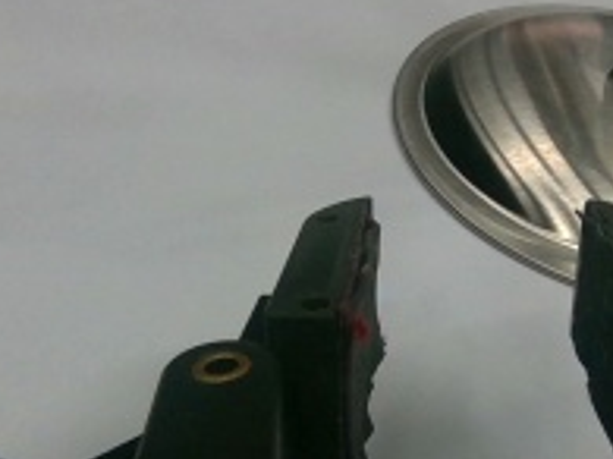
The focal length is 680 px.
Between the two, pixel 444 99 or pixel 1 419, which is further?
pixel 444 99

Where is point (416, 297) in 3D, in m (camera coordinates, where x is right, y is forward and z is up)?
(0.026, 0.156, -0.016)

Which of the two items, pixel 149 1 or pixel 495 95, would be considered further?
pixel 149 1

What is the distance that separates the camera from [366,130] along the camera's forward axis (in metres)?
0.200

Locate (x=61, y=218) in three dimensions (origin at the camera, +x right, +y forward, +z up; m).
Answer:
(-0.058, 0.175, 0.003)

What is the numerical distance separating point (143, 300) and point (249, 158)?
53 millimetres

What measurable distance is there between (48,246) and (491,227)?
0.346 ft

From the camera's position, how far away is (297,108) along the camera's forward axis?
0.681 feet

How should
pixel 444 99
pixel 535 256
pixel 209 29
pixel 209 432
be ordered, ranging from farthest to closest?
pixel 209 29 > pixel 444 99 > pixel 535 256 > pixel 209 432

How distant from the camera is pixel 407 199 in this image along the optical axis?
0.179 m

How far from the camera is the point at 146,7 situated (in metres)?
0.249

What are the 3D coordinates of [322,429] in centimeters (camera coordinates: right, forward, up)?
(0.2, 7.7, -2.2)

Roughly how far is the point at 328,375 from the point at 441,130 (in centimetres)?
13.2

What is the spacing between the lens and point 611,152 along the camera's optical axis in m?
0.187

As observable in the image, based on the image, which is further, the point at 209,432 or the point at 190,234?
the point at 190,234

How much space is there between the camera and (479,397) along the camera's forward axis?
0.136 meters

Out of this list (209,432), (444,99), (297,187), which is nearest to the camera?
(209,432)

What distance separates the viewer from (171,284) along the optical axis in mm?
160

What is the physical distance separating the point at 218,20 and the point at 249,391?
197 millimetres

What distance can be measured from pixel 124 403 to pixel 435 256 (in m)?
0.076

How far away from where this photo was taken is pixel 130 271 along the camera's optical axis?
16.3 cm

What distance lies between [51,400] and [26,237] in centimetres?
4.7

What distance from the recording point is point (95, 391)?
0.141 m
